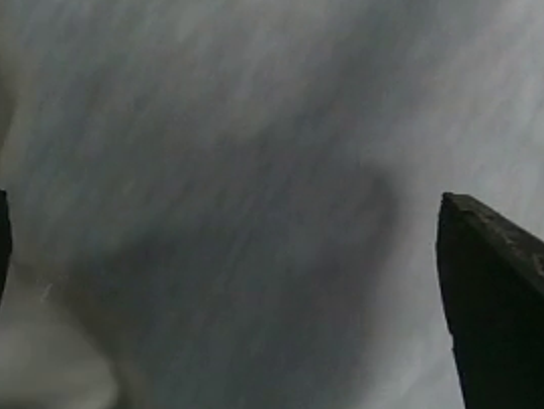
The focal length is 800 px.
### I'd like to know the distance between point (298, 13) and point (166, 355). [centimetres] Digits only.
10.2

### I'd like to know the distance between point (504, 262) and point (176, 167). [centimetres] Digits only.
11.1

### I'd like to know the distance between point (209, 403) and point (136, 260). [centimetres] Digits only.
5.0

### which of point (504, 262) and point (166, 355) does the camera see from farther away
point (166, 355)

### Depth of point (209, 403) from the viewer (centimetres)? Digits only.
23.3

